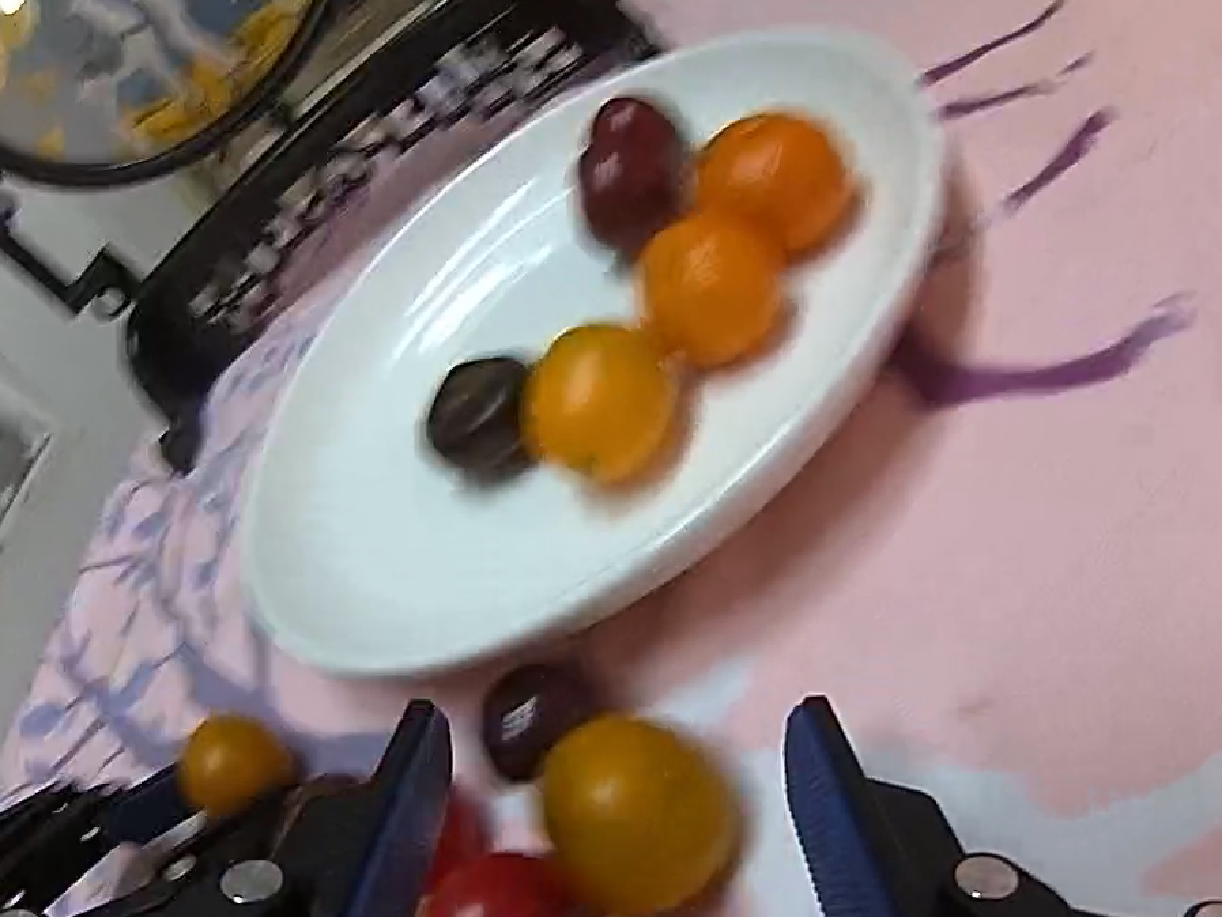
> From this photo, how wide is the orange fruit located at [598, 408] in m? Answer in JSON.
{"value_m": 0.037}
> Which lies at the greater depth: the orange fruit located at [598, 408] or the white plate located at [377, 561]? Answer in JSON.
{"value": "white plate"}
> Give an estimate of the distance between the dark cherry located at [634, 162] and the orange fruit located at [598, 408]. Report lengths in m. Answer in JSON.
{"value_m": 0.099}
